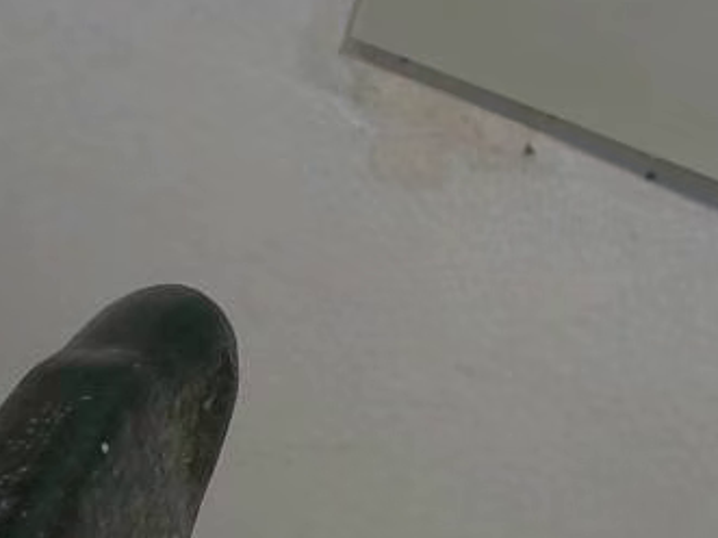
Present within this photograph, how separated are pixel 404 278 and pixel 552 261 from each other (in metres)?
0.072

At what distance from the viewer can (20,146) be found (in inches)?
18.55

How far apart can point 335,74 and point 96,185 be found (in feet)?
0.474

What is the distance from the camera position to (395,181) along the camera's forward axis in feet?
1.339

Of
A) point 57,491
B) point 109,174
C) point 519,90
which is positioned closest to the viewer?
point 57,491

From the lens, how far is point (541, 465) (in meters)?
0.431

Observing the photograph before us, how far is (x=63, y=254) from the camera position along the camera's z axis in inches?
19.08

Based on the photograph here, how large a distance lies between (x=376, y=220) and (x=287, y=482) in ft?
0.528

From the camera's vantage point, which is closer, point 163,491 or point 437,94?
point 163,491

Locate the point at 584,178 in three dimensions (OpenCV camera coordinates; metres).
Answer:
(0.099, -0.039, 0.378)

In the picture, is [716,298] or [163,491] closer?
[163,491]

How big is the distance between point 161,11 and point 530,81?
0.579 feet

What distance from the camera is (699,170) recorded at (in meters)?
0.358

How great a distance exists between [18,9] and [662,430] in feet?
1.218

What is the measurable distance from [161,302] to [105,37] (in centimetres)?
36.9

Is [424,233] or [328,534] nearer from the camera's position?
[424,233]

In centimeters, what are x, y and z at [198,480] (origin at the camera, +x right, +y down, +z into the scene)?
(-1.7, 2.3, 9.6)

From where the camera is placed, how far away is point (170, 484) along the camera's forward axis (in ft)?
0.278

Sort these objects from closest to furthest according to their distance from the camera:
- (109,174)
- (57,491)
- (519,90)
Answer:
(57,491) < (519,90) < (109,174)

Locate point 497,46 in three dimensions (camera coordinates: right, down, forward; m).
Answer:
(0.059, -0.094, 0.371)

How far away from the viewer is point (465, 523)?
0.456 m

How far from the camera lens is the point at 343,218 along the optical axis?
0.423 metres

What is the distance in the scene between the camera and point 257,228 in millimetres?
440
